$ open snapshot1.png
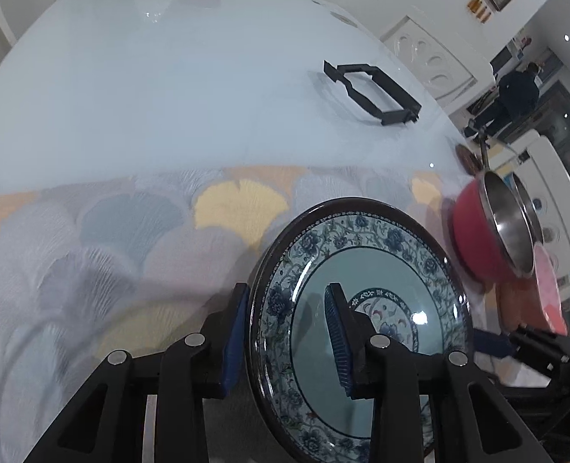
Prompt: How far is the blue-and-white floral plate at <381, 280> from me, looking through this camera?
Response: ~16.3 centimeters

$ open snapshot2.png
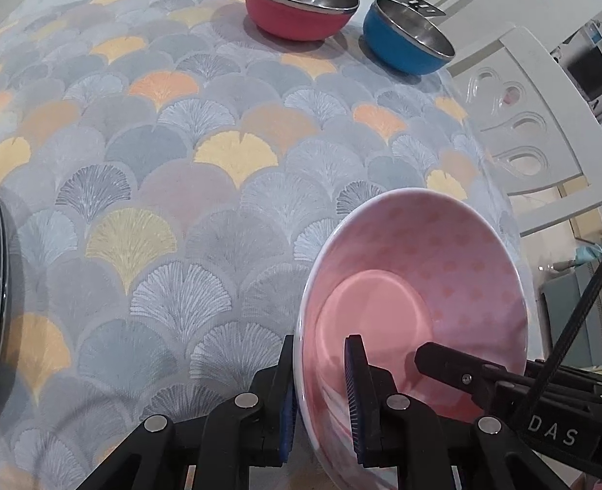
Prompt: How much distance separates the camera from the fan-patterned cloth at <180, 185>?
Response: ~17.4 centimeters

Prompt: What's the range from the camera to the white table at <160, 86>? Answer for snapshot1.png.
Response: ~18.7 centimeters

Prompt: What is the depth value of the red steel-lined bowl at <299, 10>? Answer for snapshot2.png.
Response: ~21.0 centimeters

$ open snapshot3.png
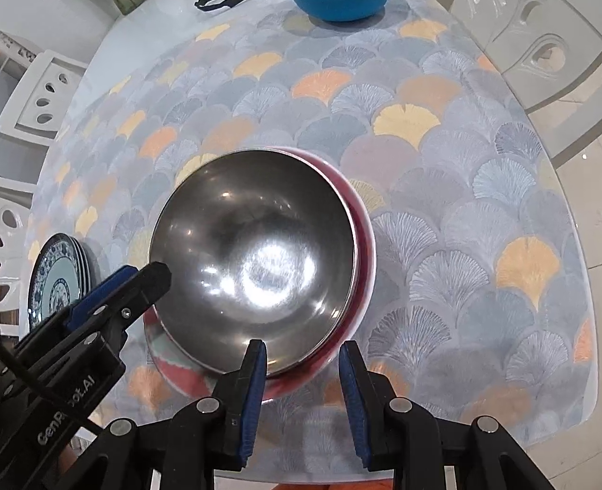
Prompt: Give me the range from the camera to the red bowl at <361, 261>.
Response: ~12.8 centimeters

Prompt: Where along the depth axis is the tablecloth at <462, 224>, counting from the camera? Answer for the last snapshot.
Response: ~18.1 centimeters

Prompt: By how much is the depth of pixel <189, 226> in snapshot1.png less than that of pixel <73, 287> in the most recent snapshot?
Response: 13.2 centimeters

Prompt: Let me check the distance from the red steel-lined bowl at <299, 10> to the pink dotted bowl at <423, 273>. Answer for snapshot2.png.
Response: ~24.9 centimeters

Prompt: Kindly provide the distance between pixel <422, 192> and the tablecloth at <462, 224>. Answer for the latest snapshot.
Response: ~3.6 centimeters

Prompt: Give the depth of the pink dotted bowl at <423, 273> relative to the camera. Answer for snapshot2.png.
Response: ~17.1 centimeters

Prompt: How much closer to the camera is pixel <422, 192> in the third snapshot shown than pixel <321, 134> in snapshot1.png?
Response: 3.9 centimeters

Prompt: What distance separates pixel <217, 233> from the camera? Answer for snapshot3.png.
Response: ~15.3 centimeters

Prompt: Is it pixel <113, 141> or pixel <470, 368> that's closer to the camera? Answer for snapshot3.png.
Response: pixel <470, 368>

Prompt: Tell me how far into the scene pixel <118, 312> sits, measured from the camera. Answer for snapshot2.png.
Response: ~13.7 centimeters

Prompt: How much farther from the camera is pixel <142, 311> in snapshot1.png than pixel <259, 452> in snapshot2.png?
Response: 4.5 centimeters

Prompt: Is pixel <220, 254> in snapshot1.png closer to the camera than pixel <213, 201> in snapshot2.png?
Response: yes

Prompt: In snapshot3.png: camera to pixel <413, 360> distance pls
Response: ~16.7 centimeters

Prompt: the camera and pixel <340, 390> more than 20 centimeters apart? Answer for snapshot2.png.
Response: no

